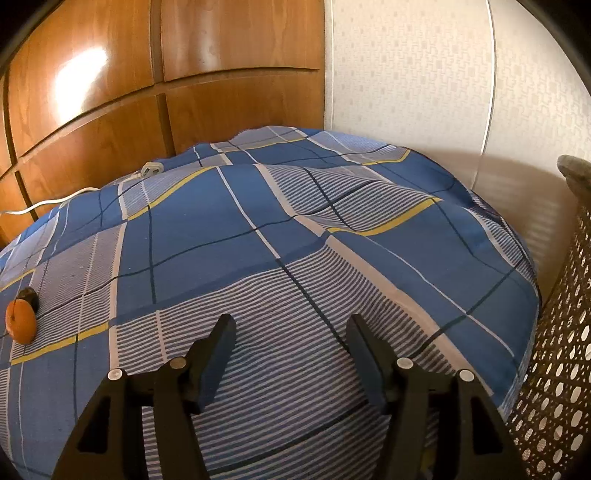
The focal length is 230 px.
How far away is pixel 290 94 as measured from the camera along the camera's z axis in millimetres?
438

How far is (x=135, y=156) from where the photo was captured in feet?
1.153

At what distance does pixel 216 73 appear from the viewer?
33.4 centimetres

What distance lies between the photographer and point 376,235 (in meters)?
0.184

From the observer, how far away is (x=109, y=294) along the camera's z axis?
0.137 m

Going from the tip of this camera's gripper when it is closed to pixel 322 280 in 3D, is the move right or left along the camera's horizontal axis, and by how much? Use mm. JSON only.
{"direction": "right", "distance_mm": 19}

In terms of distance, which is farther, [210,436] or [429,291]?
[429,291]

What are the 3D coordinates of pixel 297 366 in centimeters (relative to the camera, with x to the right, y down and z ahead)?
(0.3, 5.4, 10.4)

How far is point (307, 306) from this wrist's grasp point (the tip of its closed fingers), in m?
0.012

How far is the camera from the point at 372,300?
4.61 inches

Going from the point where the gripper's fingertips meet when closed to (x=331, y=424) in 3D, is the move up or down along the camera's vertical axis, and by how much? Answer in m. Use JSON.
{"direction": "down", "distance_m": 0.037}

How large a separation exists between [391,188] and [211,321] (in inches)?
7.61

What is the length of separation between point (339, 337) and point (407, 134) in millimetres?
415

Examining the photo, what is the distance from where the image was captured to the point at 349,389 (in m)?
0.092

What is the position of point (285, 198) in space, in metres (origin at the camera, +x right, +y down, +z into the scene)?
(-0.005, -0.058, 0.217)

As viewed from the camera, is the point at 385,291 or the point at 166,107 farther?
the point at 166,107

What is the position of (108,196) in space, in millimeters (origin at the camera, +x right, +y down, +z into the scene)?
(-252, -85, 232)

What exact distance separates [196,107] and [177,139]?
77mm

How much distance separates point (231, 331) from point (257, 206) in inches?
5.57

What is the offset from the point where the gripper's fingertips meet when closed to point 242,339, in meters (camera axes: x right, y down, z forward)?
(-0.027, 0.008, -0.013)

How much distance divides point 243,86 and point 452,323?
52.7 centimetres

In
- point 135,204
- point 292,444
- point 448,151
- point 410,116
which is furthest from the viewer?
point 410,116

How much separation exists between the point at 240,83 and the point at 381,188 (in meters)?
0.400

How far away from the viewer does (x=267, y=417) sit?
0.083m

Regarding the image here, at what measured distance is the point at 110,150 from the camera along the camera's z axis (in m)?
0.311

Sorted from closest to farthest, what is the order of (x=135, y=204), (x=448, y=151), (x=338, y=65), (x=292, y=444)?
1. (x=292, y=444)
2. (x=135, y=204)
3. (x=448, y=151)
4. (x=338, y=65)

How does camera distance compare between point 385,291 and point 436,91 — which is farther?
point 436,91
